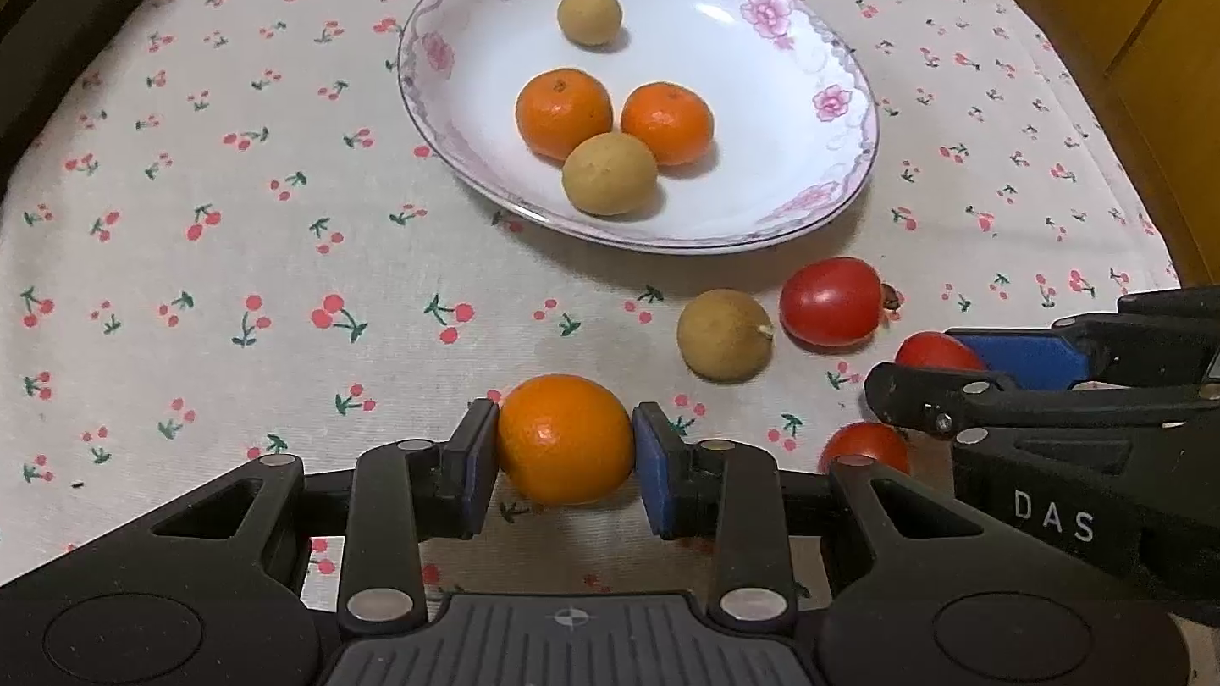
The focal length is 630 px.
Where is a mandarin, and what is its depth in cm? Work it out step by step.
Position in the image: (565, 439)
Edges: (566, 374), (566, 506)
Size in pixels = 506 - 374 = 132 px
Real size ~ 3.1 cm
Depth = focal length * real size / size in pixels = 630 * 3.1 / 132 = 14.8 cm
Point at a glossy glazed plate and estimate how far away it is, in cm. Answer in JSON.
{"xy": [852, 174], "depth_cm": 20.6}
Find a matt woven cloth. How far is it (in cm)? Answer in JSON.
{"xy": [251, 225], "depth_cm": 20.8}
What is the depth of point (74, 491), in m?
0.147
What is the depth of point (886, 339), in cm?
21.1
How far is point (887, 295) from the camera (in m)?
0.199
